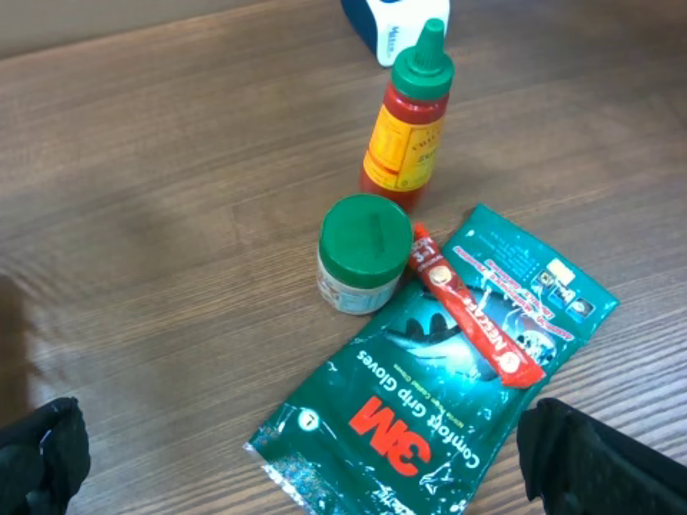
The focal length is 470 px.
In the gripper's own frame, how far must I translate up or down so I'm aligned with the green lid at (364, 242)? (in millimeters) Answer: down by 60
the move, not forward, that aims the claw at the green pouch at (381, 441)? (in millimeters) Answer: right by 50, down by 187
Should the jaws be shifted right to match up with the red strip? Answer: Yes.
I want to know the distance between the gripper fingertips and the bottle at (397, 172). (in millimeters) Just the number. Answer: 299
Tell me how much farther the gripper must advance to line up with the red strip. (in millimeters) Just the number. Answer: 206
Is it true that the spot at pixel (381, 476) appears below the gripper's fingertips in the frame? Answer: Yes.
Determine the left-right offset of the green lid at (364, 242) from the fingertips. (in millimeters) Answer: right by 38
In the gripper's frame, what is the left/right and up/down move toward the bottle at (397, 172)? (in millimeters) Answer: right by 69, down by 28
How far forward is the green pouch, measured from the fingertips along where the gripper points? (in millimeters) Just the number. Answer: 166
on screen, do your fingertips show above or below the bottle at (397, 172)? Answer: Below.
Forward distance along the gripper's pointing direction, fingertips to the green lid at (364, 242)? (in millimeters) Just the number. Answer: 225
